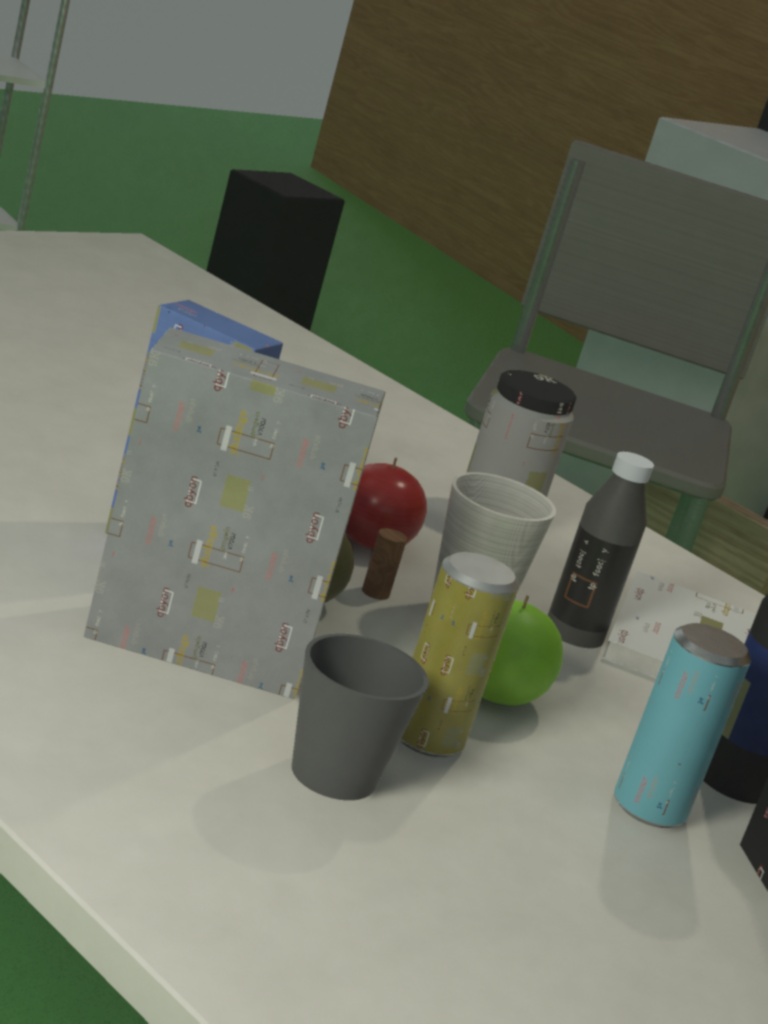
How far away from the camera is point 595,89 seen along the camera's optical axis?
512.1 centimetres

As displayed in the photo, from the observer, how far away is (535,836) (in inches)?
43.83

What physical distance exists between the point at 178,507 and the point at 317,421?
113 millimetres

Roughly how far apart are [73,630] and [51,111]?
16.971 feet

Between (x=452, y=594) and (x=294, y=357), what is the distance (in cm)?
80.1

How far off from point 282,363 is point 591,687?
37.3 cm

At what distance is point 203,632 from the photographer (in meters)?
1.178

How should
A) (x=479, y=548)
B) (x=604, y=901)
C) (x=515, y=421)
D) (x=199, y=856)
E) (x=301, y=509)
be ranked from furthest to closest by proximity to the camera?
(x=515, y=421), (x=479, y=548), (x=301, y=509), (x=604, y=901), (x=199, y=856)

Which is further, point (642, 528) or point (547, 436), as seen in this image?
point (547, 436)

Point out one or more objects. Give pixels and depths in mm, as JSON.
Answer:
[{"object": "bottle", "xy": [602, 554], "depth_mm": 1367}, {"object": "cup", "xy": [351, 721], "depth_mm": 1057}]

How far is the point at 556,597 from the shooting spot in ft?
4.603

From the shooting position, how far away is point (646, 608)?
1.463 meters

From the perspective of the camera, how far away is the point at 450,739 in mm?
1164

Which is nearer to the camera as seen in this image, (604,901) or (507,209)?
(604,901)

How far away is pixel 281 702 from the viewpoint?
118.2 centimetres

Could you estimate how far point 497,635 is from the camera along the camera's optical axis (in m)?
1.141

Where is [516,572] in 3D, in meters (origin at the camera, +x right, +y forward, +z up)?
(0.103, 1.339, -0.047)

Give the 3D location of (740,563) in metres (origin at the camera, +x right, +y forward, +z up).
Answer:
(0.722, 3.499, -0.104)
